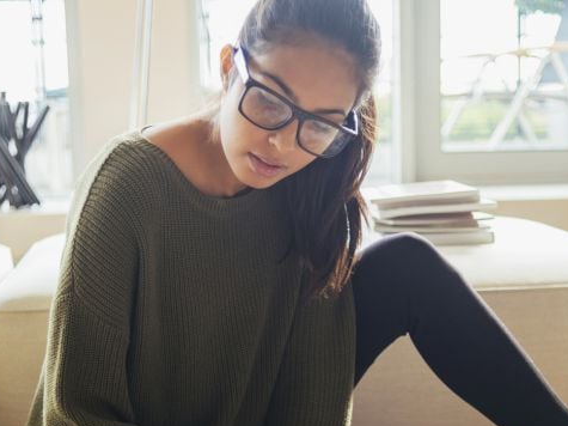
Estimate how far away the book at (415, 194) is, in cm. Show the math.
Edge pixels: (365, 197), (479, 190)
Actual size ≈ 23.3 cm
Size in the image = √((479 - 365)² + (197 - 190)²) = 114 px
Focal length ≈ 990 px
Depth = focal length × actual size / size in the image = 990 × 23.3 / 114 = 202.3 cm
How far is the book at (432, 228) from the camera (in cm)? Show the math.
Edge pixels: (373, 228), (491, 228)
Actual size ≈ 23.5 cm
Size in the image = 491 - 373 = 118 px
Depth = focal length × actual size / size in the image = 990 × 23.5 / 118 = 197.2 cm
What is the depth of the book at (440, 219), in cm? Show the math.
Edge pixels: (374, 223), (491, 217)
Actual size ≈ 23.7 cm
Size in the image = √((491 - 374)² + (223 - 217)²) = 117 px
Depth = focal length × actual size / size in the image = 990 × 23.7 / 117 = 200.5 cm
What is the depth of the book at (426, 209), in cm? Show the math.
Edge pixels: (372, 213), (496, 206)
Actual size ≈ 25.4 cm
Size in the image = √((496 - 372)² + (213 - 206)²) = 124 px
Depth = focal length × actual size / size in the image = 990 × 25.4 / 124 = 202.8 cm
